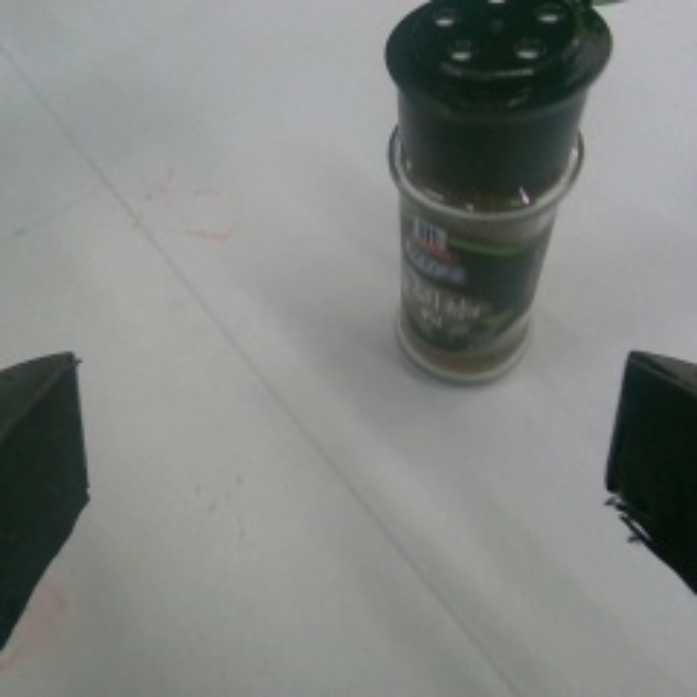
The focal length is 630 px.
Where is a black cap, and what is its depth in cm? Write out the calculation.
Position in the image: (498, 62)
Edge pixels: (399, 98), (582, 98)
Size in the image = 582 - 399 = 183 px
Actual size ≈ 3.5 cm
Distance = focal length × actual size / size in the image = 630 × 3.5 / 183 = 12.0 cm
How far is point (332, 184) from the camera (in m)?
0.251
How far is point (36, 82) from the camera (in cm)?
32.3
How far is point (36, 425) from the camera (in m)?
0.079
